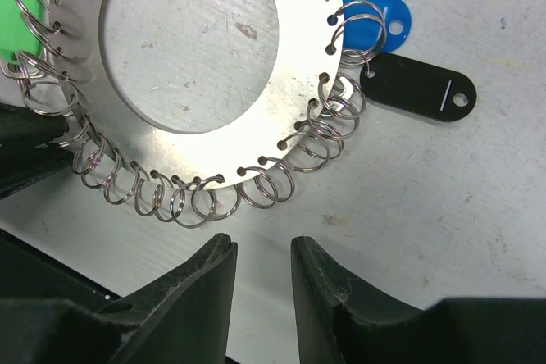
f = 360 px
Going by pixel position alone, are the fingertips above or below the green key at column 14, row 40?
below
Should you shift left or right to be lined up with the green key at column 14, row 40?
left
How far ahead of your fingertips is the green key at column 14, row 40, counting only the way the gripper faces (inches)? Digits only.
3.3
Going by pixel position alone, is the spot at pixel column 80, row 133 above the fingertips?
yes
